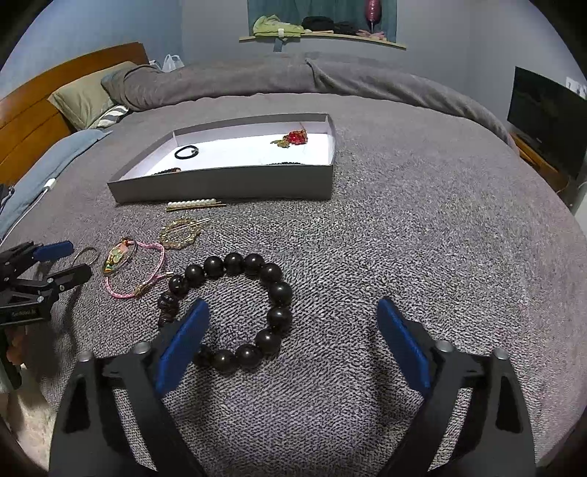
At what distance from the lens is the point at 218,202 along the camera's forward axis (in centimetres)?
22.0

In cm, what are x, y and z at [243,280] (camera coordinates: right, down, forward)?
(-3.2, 2.7, 14.8)

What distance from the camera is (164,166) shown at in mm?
313

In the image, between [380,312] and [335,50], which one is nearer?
[380,312]

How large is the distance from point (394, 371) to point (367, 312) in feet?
0.135

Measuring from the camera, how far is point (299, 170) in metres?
0.192

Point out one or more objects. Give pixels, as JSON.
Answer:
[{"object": "dark bead bracelet", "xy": [234, 264]}, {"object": "wooden headboard", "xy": [36, 112]}, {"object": "dark screen", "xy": [546, 121]}]

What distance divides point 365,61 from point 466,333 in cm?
132.8

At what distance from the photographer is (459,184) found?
0.750 ft

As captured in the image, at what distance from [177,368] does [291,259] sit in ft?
0.354

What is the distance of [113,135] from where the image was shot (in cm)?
58.4

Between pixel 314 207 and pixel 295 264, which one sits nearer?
pixel 295 264

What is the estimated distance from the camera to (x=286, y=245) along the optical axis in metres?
0.171

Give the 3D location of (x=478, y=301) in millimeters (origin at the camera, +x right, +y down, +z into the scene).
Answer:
(142, 46, 121)

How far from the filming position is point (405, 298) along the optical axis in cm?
13.2

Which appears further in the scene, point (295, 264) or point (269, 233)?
point (269, 233)

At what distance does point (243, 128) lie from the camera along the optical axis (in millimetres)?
347

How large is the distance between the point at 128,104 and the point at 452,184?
131.1 centimetres
